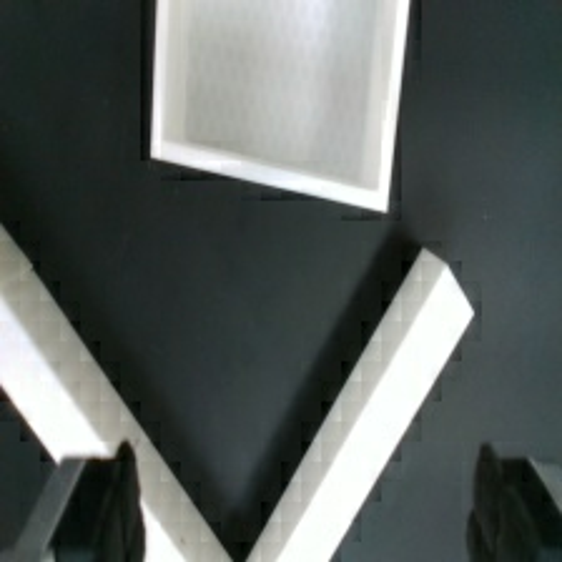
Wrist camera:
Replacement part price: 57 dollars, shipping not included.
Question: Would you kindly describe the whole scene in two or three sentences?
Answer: A white open-topped tray is partly in view at the top, above two long white bars that form a V shape. They lie on a plain dark surface. The dark tips of a gripper show at the bottom left and bottom right corners.

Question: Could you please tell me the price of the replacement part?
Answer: 57 dollars

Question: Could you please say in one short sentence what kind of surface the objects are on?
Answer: They are on a plain, dark grey or black surface.

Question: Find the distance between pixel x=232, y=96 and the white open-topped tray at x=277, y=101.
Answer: 2.4 cm

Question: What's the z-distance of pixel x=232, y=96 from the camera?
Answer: 20.8 cm

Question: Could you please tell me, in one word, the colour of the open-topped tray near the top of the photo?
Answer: White

